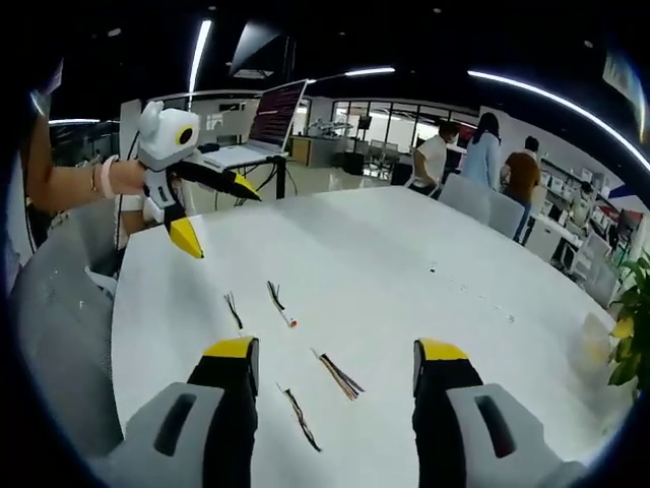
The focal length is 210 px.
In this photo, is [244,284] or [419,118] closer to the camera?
[244,284]

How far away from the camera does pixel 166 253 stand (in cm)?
35.6

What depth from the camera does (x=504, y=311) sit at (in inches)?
12.81

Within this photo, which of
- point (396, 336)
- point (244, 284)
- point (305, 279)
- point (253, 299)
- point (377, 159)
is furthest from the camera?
point (377, 159)

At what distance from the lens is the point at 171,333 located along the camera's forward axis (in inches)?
8.46

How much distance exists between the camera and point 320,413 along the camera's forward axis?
0.175 m

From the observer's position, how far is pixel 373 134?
577.0cm

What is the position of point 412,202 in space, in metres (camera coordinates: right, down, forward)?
(0.337, -0.191, 0.848)

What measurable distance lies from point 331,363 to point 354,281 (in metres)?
0.167

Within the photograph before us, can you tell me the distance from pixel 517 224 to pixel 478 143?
50.91 inches

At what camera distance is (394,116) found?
5326 mm

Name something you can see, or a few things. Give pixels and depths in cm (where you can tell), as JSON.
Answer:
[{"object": "dark cable", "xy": [301, 419]}, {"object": "laptop", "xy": [270, 122], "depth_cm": 62.1}, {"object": "multicoloured cable", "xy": [340, 375]}]

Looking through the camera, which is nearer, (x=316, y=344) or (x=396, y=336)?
(x=316, y=344)

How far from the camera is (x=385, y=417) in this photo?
0.173m

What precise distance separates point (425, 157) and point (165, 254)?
2461 mm

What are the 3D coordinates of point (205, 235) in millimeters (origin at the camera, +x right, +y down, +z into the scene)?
(-297, -30, 440)

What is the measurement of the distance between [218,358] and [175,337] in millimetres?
220

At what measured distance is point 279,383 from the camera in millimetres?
199
